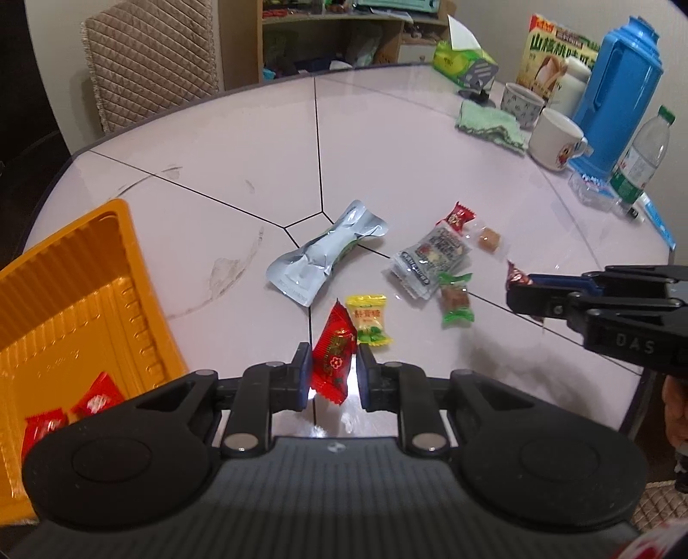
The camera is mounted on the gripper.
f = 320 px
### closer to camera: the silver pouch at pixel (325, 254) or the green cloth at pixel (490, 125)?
The closer one is the silver pouch.

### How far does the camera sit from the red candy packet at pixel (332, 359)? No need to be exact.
Maybe 15 cm.

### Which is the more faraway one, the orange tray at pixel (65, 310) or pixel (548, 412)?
It's the orange tray at pixel (65, 310).

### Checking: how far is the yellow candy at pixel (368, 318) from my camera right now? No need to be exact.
24 cm from the camera.

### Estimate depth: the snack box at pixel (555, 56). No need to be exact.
About 47 cm.

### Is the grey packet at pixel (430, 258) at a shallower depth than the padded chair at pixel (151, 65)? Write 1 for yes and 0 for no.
1

